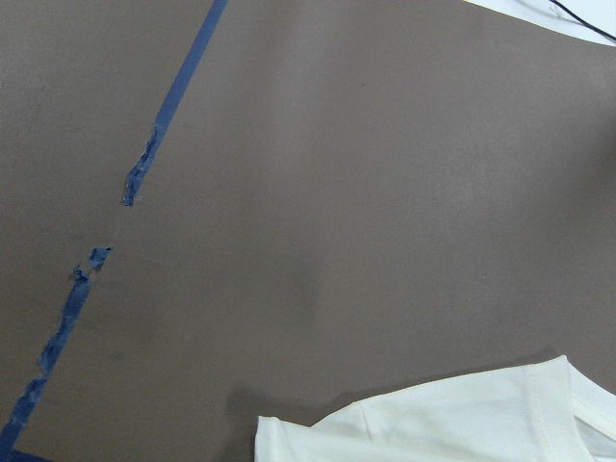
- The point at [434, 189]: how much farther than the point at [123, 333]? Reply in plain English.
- The depth of the point at [434, 189] exceeds that of the point at [123, 333] by 0.059m.
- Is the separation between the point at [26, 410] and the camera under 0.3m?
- yes
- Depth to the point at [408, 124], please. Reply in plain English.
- From the lens, the point at [408, 124] is about 0.319m away.
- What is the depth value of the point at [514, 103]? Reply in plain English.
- Seen from the camera, the point at [514, 103] lies at a depth of 0.339m.
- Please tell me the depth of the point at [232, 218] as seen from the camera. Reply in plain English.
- The picture puts the point at [232, 218] at a depth of 0.276m.
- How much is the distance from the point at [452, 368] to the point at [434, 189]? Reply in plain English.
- The distance from the point at [452, 368] to the point at [434, 189] is 0.116m.
